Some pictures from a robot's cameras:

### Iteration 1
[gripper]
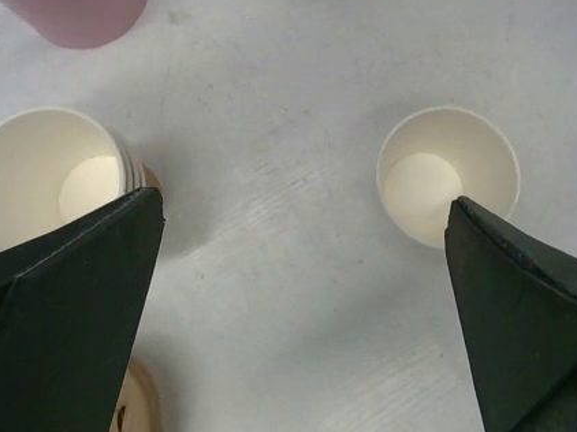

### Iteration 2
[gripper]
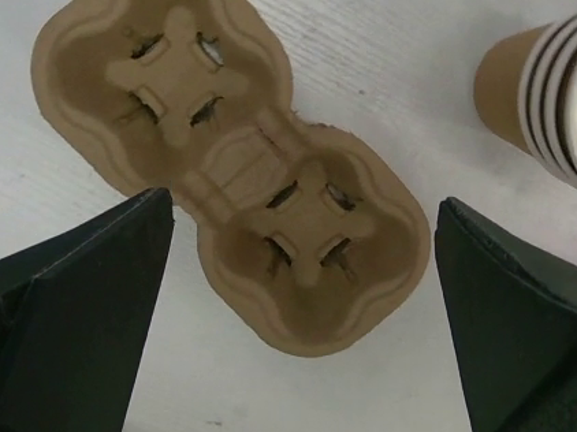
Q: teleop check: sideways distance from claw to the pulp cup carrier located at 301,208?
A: 0.7 cm to the left.
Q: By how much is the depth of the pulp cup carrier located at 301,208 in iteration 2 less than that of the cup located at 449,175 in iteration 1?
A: 10.8 cm.
